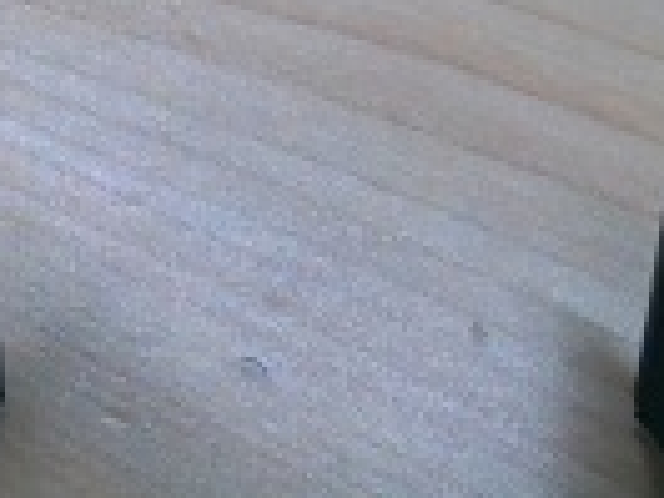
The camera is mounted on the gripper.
So how far away from us is the spot at (505, 344) in this picture? Say it as you would aloud.
Answer:
four inches
How much distance separates the camera from the spot at (62, 415)? Say it as you would aloud.
Answer:
four inches
From this vantage point, how far off is the spot at (27, 384)? Say it as you would aloud.
Answer:
four inches
What's the range from the camera to the spot at (581, 299)? Say it as you would aloud.
Answer:
five inches
Does the spot at (57, 62) sit beyond the 9 inches mark from the camera? Answer yes or no.
Answer:
no
What's the depth to the spot at (259, 425)? Say it as you would aloud.
Answer:
four inches
Tell me how far into the scene the spot at (198, 394) sits, measured from the camera. Say it as you would aloud.
Answer:
four inches
